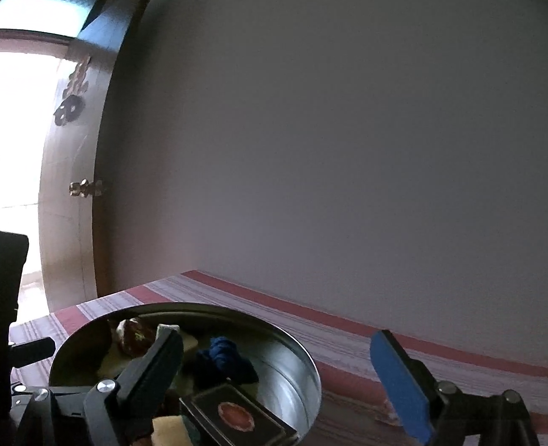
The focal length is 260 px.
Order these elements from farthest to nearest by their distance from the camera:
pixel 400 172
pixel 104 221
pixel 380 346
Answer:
pixel 104 221, pixel 400 172, pixel 380 346

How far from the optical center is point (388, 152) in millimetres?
423

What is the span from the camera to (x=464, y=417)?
0.147 ft

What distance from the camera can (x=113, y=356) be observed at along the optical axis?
222mm

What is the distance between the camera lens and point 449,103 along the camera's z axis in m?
0.357

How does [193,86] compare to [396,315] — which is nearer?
[396,315]

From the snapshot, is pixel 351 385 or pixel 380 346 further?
pixel 351 385

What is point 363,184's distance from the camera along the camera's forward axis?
449 mm

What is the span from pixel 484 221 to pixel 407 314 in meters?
0.224

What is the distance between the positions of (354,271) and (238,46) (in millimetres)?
608

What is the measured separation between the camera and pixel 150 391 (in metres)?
0.067

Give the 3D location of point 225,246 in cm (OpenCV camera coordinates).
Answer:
(-11.3, 5.2, 60.1)

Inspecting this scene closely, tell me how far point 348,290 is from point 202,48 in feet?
2.430

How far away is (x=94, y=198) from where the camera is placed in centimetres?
69.8

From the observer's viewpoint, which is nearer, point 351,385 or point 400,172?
point 351,385

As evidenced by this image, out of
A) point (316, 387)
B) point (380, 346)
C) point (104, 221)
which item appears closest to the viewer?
point (380, 346)

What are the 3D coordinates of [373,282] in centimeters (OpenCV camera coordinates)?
(18.2, 10.4, 44.8)

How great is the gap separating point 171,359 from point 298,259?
439 mm

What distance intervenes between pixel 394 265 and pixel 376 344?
14.67 inches

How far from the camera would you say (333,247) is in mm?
482

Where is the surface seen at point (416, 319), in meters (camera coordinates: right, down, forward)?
(0.265, 0.169, 0.408)

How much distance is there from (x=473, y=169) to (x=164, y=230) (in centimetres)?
74.4

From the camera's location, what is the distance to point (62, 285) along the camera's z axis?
862mm
